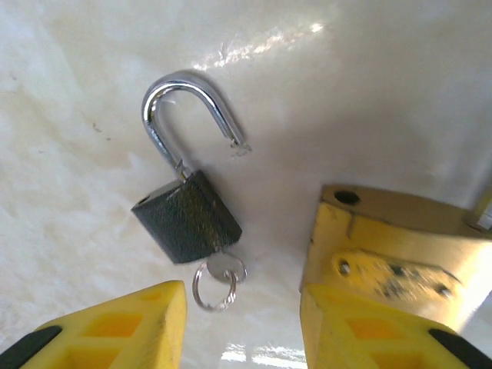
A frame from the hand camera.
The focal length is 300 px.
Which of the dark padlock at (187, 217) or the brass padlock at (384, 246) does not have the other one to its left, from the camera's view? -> the dark padlock
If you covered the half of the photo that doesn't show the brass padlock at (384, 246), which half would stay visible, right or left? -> right
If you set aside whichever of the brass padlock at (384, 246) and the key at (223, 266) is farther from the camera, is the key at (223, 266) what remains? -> no
